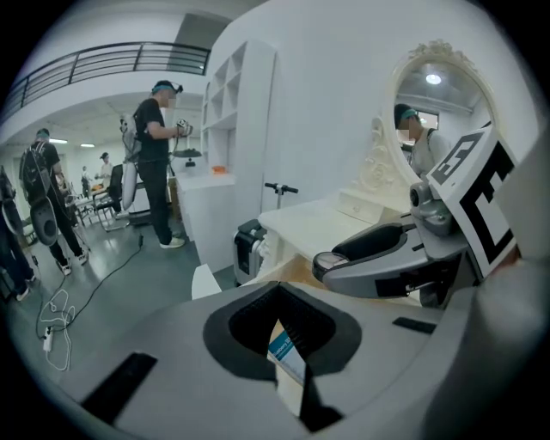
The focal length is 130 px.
the spot at pixel (215,139) vs the spot at pixel (263,119) closest: the spot at pixel (263,119)
depth reading for the spot at pixel (185,262): 1072 millimetres
depth reading for the spot at pixel (213,281): 210 millimetres
the spot at pixel (205,263) depth from viewpoint: 953 millimetres
farther from lens, the spot at pixel (203,137) or the spot at pixel (262,203): the spot at pixel (203,137)
true distance the spot at pixel (215,139) to the spot at pixel (185,262): 1303 millimetres
